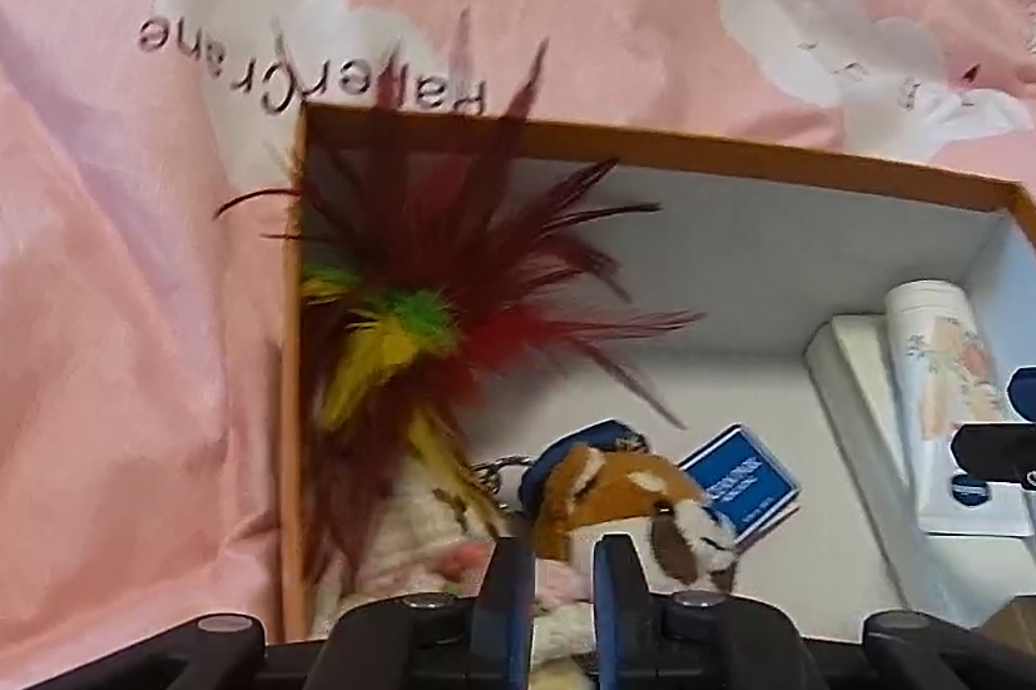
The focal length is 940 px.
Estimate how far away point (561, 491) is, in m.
0.26
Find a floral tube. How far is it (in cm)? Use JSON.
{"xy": [940, 378], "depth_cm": 33.9}
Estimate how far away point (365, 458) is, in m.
0.22
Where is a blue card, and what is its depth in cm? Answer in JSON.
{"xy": [739, 485], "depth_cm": 33.8}
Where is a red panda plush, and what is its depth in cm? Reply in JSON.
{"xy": [633, 497], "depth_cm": 26.6}
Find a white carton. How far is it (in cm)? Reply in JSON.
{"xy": [858, 403], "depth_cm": 35.9}
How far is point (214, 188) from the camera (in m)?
0.33
